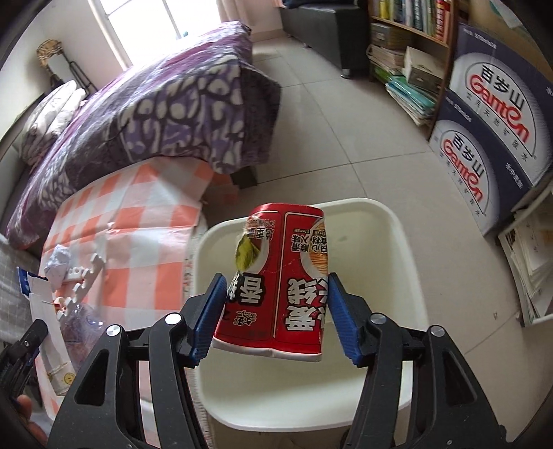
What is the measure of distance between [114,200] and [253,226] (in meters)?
0.356

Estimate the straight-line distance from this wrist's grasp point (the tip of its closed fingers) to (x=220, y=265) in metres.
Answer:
0.145

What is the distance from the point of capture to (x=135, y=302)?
0.212m

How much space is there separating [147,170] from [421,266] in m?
0.625

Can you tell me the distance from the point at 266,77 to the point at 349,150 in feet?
1.174

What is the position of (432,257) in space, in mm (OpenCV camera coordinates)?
(376, 77, 411)

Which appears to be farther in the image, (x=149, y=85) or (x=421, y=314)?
(x=149, y=85)

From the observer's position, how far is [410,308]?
0.167 m

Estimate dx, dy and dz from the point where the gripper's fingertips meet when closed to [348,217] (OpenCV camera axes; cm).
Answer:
(8.1, -4.5, 10.4)

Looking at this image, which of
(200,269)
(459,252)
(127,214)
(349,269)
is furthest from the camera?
(459,252)

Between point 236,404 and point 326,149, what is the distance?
0.661m

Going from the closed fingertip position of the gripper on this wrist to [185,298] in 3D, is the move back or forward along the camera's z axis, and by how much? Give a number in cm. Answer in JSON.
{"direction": "forward", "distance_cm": 7.5}

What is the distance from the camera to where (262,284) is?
0.100 m

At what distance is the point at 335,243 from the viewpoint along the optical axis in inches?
11.41

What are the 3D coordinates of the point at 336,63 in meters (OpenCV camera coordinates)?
(0.303, -0.818, 0.809)

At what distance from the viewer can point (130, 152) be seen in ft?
1.216

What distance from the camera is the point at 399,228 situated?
0.635 feet

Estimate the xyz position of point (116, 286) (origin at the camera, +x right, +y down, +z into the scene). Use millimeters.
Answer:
(-224, 86, 227)

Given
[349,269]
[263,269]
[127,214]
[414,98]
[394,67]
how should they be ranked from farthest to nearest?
[394,67] > [414,98] > [349,269] > [127,214] > [263,269]

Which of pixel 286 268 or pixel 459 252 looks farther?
pixel 459 252

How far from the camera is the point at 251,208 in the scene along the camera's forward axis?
0.569 m

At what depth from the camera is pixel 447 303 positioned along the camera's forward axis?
0.352m

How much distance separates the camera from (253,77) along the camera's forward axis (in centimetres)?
35.0

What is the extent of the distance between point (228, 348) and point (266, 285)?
0.038m

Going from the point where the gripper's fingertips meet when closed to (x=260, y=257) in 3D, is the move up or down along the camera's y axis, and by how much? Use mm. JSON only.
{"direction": "up", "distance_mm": 21}

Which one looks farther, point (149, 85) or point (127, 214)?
point (149, 85)
